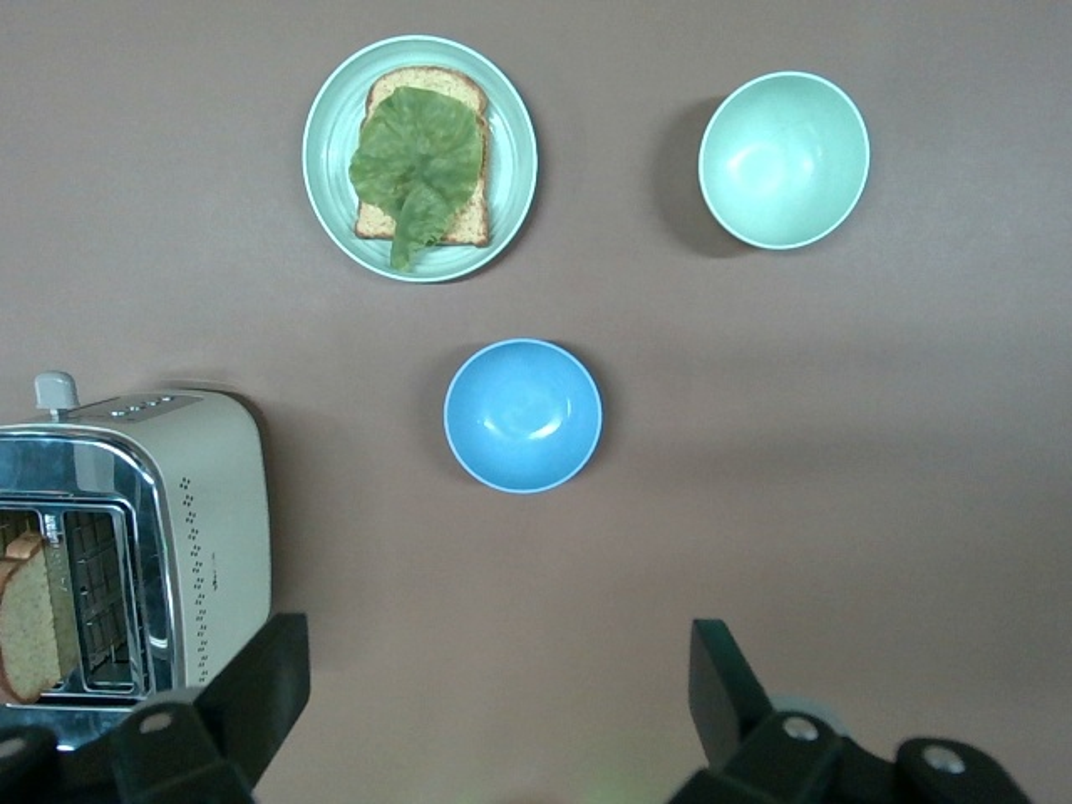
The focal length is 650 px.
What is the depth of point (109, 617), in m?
0.488
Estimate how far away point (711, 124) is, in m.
0.508
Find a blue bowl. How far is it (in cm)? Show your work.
Position in the image: (523, 409)
Edge pixels: (444, 416), (600, 416)
Size in pixels = 600 − 444 = 156 px
Actual size ≈ 13.6 cm
Distance = focal length × actual size / size in pixels = 650 × 13.6 / 156 = 56.7 cm
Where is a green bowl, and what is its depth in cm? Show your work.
Position in the image: (783, 149)
Edge pixels: (783, 72), (783, 248)
Size in pixels = 248 − 72 = 176 px
Actual size ≈ 13.6 cm
Distance = focal length × actual size / size in pixels = 650 × 13.6 / 176 = 50.2 cm
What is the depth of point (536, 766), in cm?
67.9
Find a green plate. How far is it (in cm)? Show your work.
Position in the image: (337, 113)
Edge pixels: (420, 36), (420, 282)
Size in pixels = 282 − 36 = 246 px
Actual size ≈ 20.1 cm
Distance = focal length × actual size / size in pixels = 650 × 20.1 / 246 = 53.1 cm
